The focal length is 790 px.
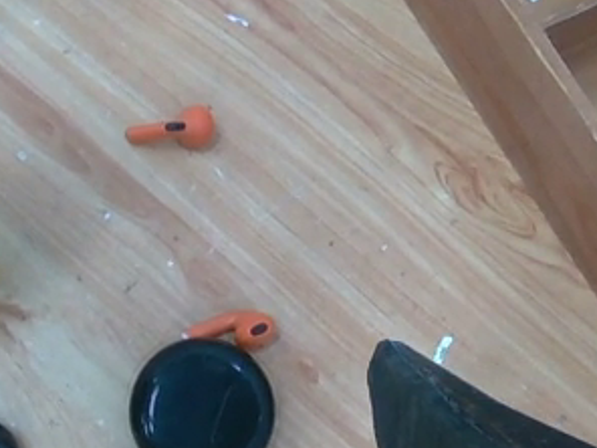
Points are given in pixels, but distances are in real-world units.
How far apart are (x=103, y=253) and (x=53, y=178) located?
3.5 cm

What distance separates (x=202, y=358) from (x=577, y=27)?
190mm

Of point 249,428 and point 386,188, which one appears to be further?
point 386,188

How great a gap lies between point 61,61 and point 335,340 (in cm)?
15.0

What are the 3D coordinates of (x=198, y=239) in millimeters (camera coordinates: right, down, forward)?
(-38, 6, 291)

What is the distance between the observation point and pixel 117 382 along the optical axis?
26.9cm

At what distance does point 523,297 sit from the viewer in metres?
0.314

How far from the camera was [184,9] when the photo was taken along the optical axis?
319 mm

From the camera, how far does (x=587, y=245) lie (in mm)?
311

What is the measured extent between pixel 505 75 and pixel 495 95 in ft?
0.039

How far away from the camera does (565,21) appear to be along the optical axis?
0.296 m

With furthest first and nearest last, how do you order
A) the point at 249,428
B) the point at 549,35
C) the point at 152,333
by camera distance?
the point at 549,35
the point at 152,333
the point at 249,428

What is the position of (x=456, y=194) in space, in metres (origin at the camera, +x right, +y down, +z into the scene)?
(0.061, -0.011, 0.320)

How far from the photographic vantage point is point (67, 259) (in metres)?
0.278

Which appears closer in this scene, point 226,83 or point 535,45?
point 535,45

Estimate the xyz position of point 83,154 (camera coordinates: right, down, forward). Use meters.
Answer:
(-0.082, -0.026, 0.291)

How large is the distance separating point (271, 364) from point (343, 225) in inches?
2.40

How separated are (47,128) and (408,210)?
0.143 metres

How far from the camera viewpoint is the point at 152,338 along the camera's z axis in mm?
277

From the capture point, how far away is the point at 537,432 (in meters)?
0.103

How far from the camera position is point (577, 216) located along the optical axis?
0.309m

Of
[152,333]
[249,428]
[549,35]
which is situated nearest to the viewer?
[249,428]

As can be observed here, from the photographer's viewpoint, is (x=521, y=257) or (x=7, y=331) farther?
(x=521, y=257)
